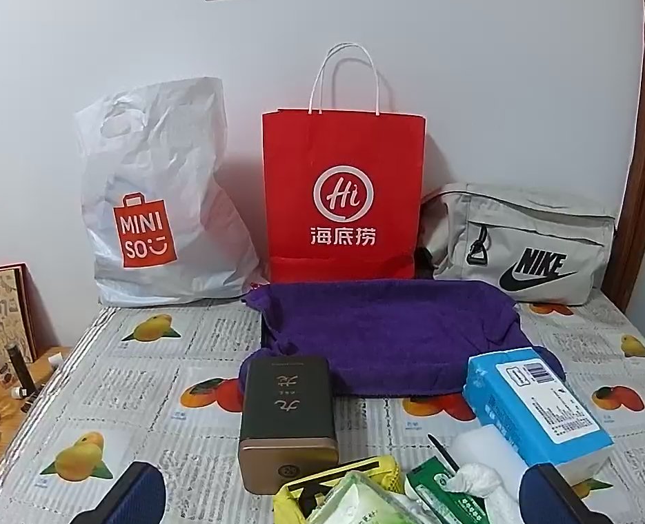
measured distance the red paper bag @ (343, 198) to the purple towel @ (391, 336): 20.9 cm
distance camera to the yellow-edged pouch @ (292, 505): 27.2 cm
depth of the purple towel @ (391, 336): 54.3 cm
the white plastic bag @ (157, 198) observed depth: 52.0 cm
